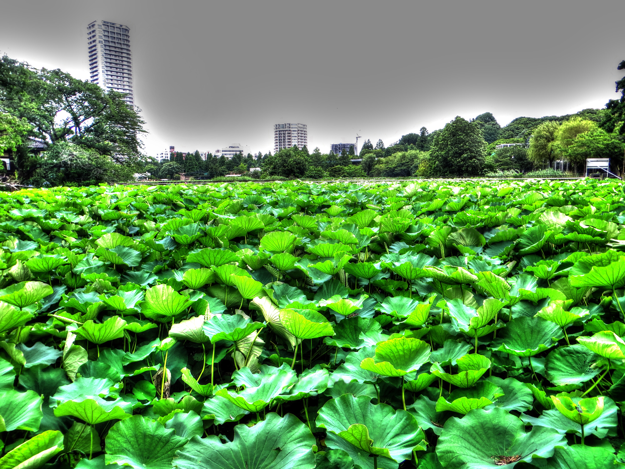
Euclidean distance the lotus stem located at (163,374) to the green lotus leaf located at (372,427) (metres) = 1.05
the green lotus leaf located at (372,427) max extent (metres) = 0.51
